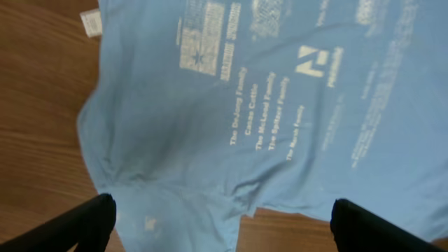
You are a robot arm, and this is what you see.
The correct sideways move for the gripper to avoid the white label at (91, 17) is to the right.
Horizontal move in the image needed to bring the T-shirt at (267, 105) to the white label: left.
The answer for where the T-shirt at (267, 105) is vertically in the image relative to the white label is down.
